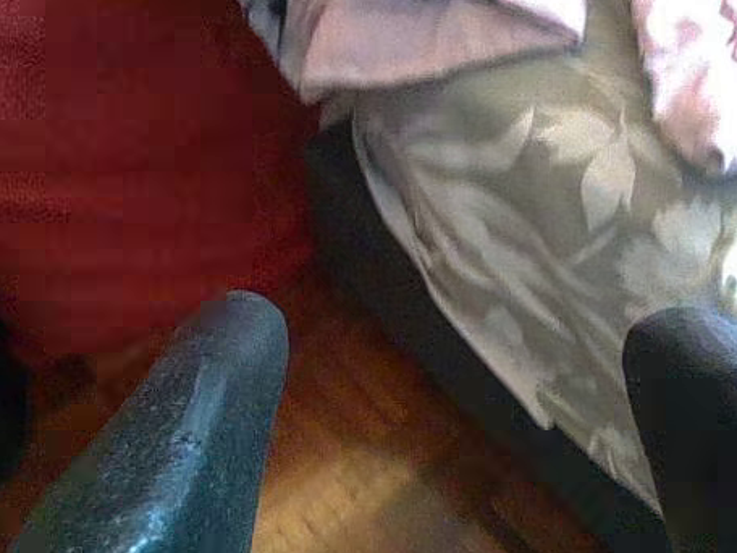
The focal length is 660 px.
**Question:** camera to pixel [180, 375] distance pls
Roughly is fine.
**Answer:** 3 in

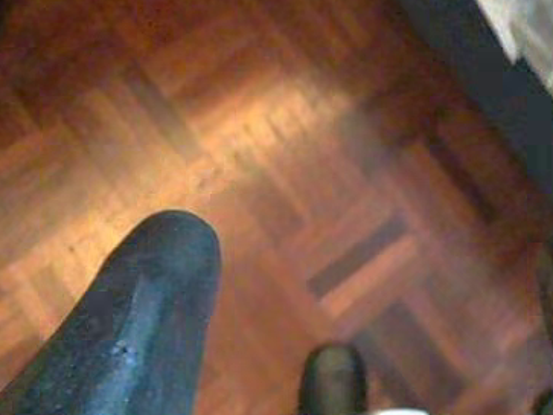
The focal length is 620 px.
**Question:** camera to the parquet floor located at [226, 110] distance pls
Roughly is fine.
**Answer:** 27 in

